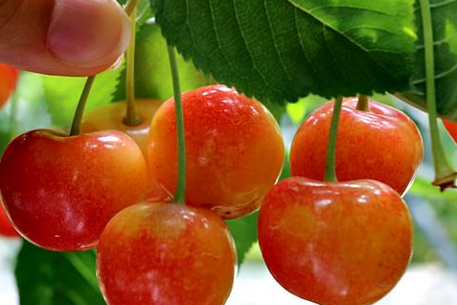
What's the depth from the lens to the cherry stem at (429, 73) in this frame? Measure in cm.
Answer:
about 20.4cm
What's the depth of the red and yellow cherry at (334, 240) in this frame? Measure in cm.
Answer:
about 21.3cm
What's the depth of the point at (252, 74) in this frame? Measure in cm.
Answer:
about 21.3cm
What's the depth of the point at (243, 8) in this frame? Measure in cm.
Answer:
about 21.0cm
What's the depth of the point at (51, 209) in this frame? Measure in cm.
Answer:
about 23.1cm
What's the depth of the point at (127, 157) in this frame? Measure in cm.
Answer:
about 23.6cm
